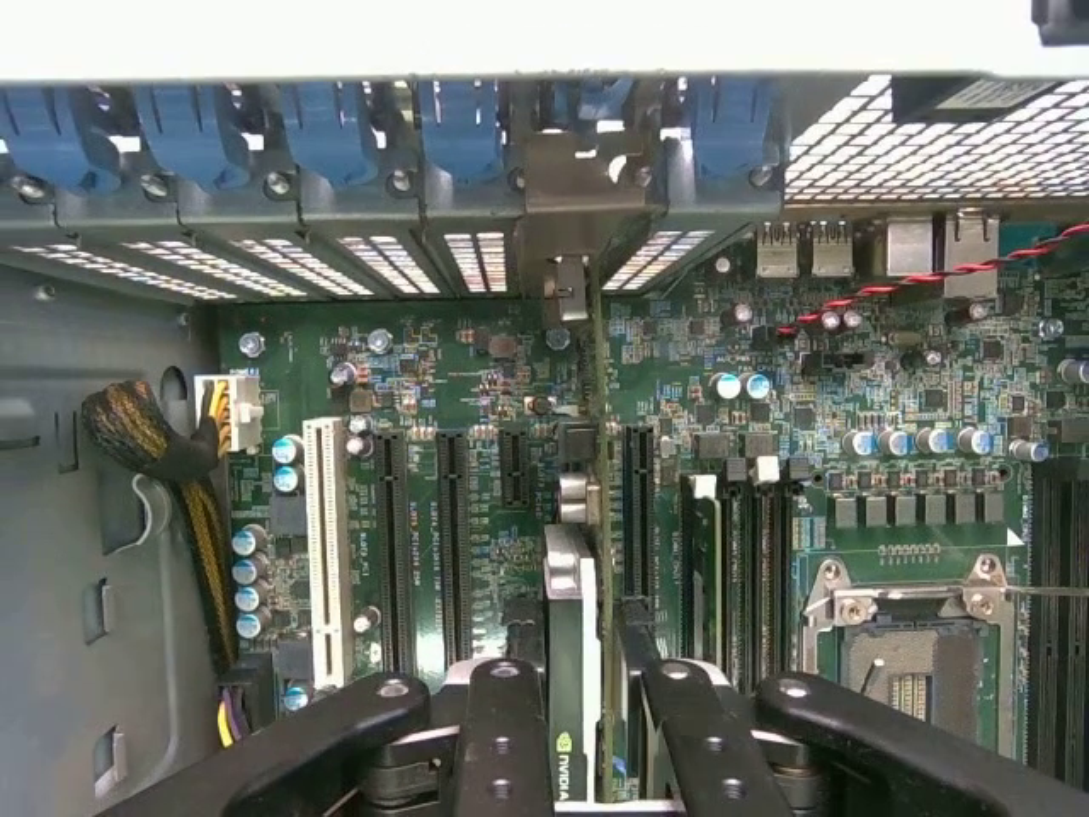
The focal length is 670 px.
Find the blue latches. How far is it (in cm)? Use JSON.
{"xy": [461, 128], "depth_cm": 9.9}
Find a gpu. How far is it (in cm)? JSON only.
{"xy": [574, 598], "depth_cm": 14.3}
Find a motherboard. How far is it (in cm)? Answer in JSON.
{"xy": [815, 392], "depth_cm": 22.6}
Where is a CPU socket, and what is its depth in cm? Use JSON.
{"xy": [902, 637], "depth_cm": 22.9}
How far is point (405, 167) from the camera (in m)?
0.110
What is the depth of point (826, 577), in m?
0.229
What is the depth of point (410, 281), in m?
0.183
